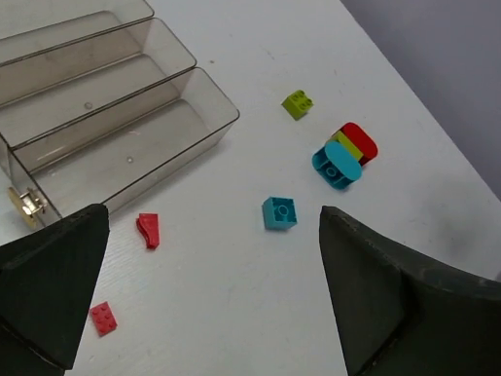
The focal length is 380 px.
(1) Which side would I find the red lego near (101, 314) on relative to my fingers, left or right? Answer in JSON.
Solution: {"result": "left"}
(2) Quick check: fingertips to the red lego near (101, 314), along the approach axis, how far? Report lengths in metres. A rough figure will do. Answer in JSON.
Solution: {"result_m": 0.03}
